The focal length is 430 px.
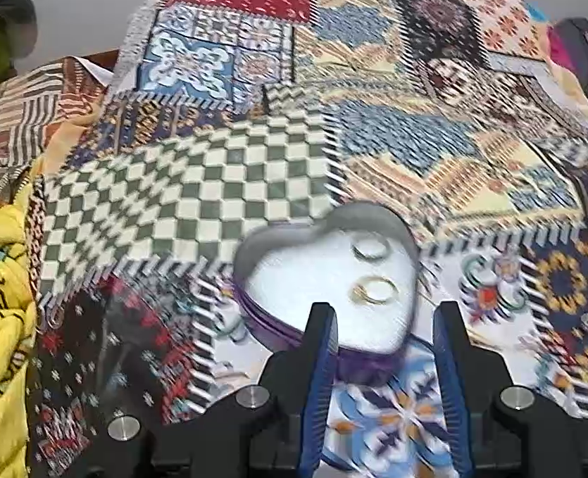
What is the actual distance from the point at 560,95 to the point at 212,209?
0.60m

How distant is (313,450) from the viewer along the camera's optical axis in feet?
0.25

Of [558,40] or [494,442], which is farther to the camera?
[558,40]

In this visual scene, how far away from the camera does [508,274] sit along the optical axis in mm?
245

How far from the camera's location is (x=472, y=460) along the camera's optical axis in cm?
6.2

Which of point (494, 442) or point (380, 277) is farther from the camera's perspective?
point (380, 277)

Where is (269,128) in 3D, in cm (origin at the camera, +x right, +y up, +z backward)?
(-2.0, 8.3, -32.4)

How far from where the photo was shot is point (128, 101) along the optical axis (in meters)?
0.47

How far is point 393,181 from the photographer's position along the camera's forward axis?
11.16 inches

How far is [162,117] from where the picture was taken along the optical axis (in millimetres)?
481

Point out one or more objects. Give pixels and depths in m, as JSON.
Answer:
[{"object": "patchwork bedspread", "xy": [443, 120], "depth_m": 0.346}, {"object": "heart-shaped purple tin", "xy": [272, 261], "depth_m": 0.239}]

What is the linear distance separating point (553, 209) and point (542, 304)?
70 millimetres

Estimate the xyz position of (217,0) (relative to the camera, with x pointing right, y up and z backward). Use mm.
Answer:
(-134, 360, -590)

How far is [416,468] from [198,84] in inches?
18.73

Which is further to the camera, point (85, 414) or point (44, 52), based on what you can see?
point (44, 52)

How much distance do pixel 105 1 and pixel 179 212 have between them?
1422mm

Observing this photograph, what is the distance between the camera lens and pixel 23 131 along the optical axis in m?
0.77

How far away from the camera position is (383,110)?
0.35 m
